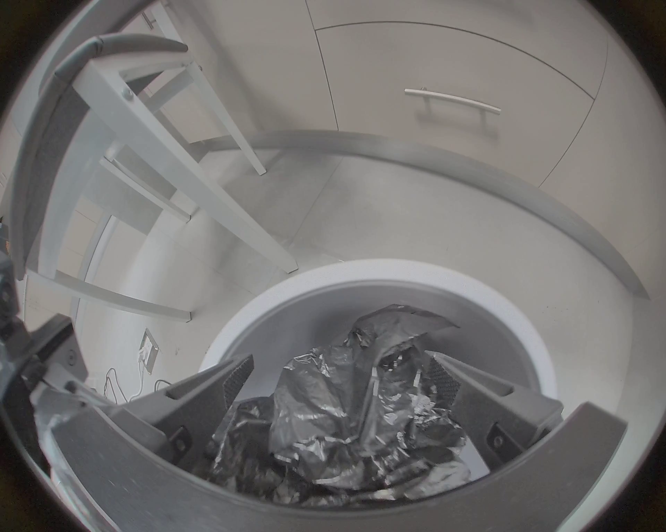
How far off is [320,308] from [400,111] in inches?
14.53

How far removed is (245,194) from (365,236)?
0.404 metres

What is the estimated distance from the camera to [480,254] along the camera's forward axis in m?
0.309

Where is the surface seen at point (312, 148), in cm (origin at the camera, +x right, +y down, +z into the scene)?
(-7.0, -38.3, 52.3)

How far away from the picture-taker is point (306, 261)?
38.5 centimetres

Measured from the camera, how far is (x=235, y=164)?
0.598 metres

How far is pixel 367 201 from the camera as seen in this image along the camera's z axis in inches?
16.03

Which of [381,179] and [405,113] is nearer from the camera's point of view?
[405,113]

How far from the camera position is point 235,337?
9.3 centimetres

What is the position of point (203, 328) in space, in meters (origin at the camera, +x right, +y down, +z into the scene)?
(-0.325, 0.158, 0.373)

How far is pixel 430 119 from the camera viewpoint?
0.796ft

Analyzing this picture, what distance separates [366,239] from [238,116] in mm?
530

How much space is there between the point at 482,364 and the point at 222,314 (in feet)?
1.537

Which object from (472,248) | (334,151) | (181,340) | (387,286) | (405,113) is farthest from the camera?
(334,151)

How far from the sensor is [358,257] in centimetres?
36.4

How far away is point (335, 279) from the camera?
9.1 centimetres

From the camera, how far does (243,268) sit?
0.409 meters

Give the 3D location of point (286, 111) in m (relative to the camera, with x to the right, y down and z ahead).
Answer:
(-0.115, -0.378, 0.348)

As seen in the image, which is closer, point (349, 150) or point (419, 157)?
point (419, 157)

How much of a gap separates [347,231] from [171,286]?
56.6cm

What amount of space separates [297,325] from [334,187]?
1.329ft

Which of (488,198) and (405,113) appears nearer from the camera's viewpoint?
(405,113)

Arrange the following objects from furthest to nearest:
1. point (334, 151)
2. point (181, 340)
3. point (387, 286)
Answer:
point (334, 151)
point (181, 340)
point (387, 286)
